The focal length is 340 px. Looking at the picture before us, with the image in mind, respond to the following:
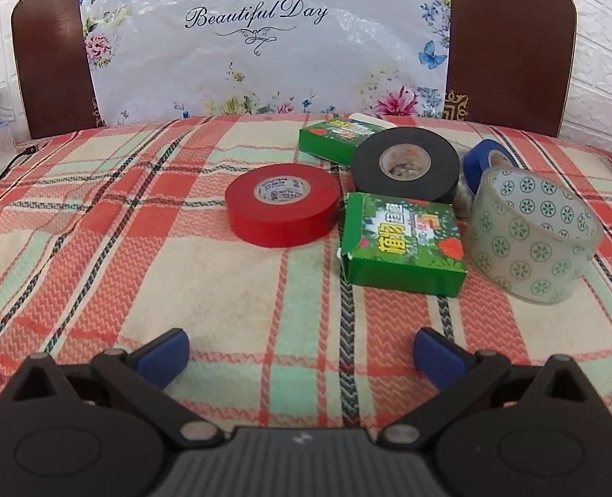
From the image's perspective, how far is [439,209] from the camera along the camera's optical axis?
0.608 ft

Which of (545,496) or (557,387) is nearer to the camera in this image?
(545,496)

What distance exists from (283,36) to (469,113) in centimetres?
25.0

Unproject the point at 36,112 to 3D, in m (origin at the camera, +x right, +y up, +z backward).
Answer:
(-0.416, 0.214, -0.382)

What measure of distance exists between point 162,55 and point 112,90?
0.09 m

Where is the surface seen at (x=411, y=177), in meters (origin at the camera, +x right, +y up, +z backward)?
(0.066, 0.045, -0.208)

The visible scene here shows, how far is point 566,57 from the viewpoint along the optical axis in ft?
1.03

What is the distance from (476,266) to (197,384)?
15.6 centimetres

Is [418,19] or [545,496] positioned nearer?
[545,496]

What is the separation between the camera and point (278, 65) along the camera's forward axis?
0.36 m

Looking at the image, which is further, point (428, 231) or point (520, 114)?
point (520, 114)

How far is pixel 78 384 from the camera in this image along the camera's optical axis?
7.6cm

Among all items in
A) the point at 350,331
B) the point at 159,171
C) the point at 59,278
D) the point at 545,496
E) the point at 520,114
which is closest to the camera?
the point at 545,496

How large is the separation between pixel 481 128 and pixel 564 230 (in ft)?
0.70

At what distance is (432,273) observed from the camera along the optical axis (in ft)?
0.50

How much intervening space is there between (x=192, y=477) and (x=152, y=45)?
442 mm

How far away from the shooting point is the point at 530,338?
139 mm

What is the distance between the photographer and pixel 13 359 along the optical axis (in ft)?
0.40

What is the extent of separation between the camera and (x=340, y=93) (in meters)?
0.38

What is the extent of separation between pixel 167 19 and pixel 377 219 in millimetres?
354

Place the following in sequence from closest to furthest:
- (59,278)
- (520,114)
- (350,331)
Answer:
1. (350,331)
2. (59,278)
3. (520,114)

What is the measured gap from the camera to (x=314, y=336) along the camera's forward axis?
142 millimetres

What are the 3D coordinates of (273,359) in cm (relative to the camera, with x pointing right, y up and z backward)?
(-1.3, -4.5, -13.4)
